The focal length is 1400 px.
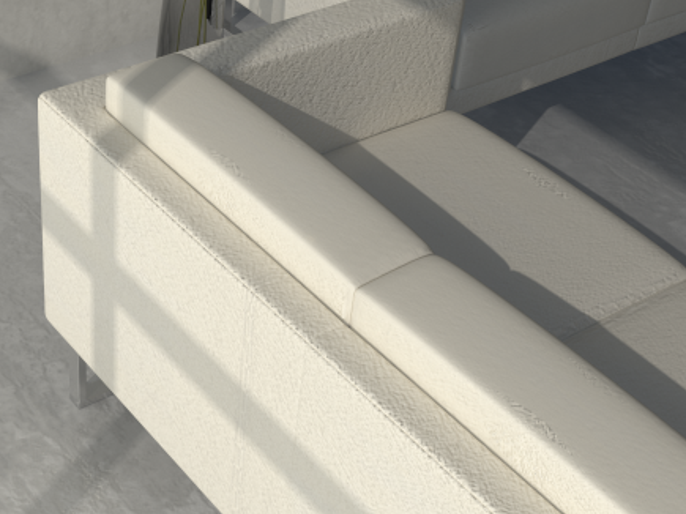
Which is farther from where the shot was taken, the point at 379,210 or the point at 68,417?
the point at 68,417

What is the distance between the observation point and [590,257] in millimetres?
2211

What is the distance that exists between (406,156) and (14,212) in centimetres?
86

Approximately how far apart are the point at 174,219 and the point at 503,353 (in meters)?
0.50

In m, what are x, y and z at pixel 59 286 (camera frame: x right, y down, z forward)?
(-0.45, 0.05, 2.21)

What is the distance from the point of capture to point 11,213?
2774 millimetres

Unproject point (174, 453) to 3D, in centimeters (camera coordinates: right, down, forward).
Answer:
(-25, 29, 206)

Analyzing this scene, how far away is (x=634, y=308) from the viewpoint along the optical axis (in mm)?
2143

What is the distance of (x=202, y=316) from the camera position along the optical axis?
1.85 meters

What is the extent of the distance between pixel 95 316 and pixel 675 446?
0.97 meters

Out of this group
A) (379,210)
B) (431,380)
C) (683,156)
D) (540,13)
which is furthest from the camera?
(683,156)

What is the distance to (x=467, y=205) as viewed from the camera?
7.49 feet

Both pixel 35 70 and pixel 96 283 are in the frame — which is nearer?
pixel 96 283

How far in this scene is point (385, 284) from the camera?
1.67 m

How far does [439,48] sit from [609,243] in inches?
18.5

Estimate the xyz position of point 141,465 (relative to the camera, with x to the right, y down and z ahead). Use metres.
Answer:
(-0.33, 0.34, 2.27)

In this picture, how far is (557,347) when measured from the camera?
1.60m

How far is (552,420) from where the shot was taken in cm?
151

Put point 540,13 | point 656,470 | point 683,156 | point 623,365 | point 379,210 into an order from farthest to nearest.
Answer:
1. point 683,156
2. point 540,13
3. point 623,365
4. point 379,210
5. point 656,470

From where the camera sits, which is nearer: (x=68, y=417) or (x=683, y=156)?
(x=68, y=417)

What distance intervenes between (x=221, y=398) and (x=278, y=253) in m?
0.24

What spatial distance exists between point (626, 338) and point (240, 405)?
596 mm

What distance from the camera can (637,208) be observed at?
3011 mm
